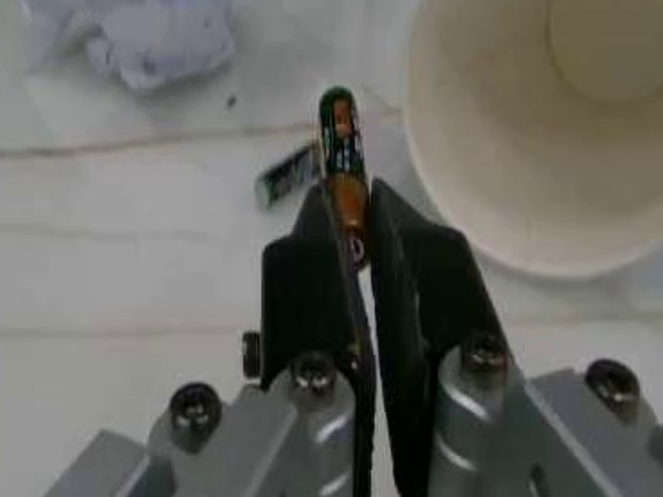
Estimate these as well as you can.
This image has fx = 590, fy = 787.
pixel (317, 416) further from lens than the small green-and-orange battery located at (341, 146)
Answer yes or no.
No.
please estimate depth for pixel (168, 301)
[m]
0.206 m, roughly.
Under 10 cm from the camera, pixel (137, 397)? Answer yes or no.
No.
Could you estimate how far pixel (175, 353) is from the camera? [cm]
Somewhere near 18.9 cm.
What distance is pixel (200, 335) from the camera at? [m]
Somewhere near 0.195 m.
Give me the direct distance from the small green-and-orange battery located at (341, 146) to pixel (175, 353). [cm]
7.6 cm or so.
